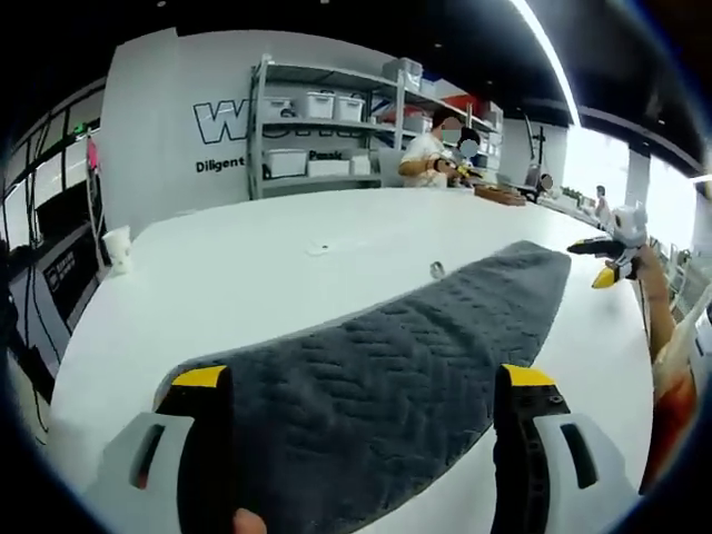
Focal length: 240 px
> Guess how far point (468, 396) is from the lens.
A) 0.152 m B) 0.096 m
A
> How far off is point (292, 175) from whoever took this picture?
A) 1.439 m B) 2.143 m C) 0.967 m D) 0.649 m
B
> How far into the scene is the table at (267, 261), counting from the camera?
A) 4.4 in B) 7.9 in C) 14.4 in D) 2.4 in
C
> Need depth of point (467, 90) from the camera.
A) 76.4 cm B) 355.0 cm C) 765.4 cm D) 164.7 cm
B
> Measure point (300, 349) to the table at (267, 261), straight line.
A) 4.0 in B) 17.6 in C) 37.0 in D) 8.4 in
D
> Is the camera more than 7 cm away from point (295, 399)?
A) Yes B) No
A
